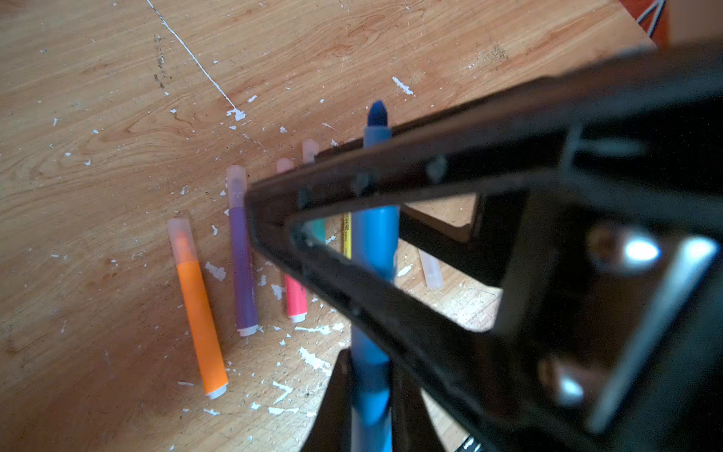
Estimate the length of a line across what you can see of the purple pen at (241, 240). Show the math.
Physical size ≈ 13.5 cm
Opposite edges: (236, 165), (248, 335)
Size in the image = √((248 − 236)² + (335 − 165)²) = 170 px
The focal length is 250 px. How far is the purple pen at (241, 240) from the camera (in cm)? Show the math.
Depth = focal length × physical size / size in the image = 250 × 13.5 / 170 = 19.9 cm
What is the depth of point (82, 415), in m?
0.18
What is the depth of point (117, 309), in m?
0.20
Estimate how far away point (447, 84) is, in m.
0.29
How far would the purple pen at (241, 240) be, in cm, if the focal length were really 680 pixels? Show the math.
Depth = focal length × physical size / size in the image = 680 × 13.5 / 170 = 54.0 cm
